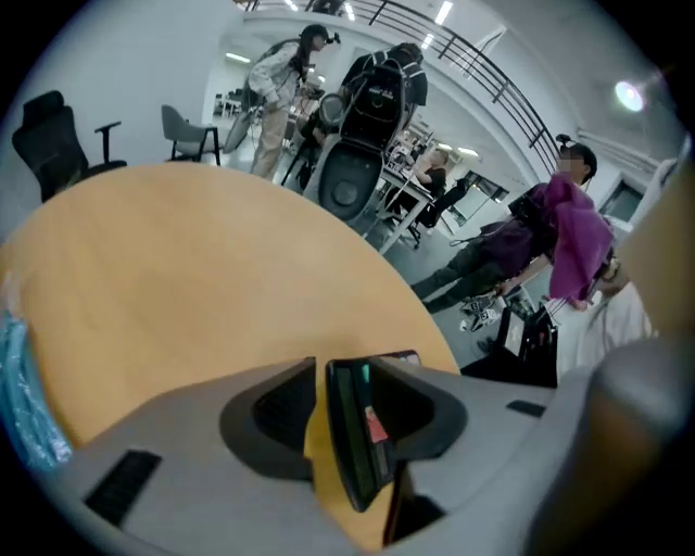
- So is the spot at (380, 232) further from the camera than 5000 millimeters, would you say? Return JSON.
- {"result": false}
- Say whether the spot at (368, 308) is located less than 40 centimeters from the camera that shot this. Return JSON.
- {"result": true}
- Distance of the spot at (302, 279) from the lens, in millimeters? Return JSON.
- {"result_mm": 209}
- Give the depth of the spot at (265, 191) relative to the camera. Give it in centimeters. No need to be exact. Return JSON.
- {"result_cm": 29}
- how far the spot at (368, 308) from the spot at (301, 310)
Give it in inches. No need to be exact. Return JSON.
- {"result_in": 4}
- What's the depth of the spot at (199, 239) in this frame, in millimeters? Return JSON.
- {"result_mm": 169}
